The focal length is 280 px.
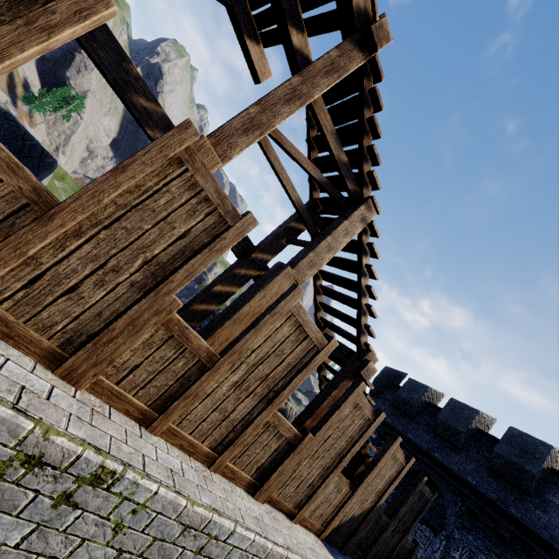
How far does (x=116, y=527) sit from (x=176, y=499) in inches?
18.3

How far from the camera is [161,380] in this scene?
9.30 ft

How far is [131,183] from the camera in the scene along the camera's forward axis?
89.1 inches

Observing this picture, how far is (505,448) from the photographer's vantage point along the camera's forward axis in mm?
10375

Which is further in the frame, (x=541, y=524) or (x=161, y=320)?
(x=541, y=524)

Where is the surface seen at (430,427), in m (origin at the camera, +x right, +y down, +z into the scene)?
(7.13, 7.01, 13.23)

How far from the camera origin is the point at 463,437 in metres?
11.6

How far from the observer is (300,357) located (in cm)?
367

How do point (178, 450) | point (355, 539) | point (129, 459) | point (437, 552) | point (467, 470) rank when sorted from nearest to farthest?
point (129, 459), point (178, 450), point (355, 539), point (437, 552), point (467, 470)

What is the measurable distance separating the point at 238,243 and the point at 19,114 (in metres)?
72.3

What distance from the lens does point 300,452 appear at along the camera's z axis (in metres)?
3.99

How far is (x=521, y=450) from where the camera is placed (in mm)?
10047

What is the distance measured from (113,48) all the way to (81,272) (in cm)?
318

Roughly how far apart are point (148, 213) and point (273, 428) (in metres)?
3.07

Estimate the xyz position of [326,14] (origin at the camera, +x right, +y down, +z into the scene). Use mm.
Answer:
(713, -4042, 4262)

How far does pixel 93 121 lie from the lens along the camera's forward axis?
218 ft

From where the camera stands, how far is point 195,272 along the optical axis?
268cm

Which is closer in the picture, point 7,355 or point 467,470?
point 7,355

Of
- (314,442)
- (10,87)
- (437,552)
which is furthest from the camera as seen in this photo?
(10,87)

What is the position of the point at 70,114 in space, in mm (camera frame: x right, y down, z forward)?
(-42474, -33429, 56750)

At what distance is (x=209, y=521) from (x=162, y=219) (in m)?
2.92

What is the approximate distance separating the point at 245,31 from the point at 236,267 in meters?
4.51

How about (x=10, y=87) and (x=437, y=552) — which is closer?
(x=437, y=552)
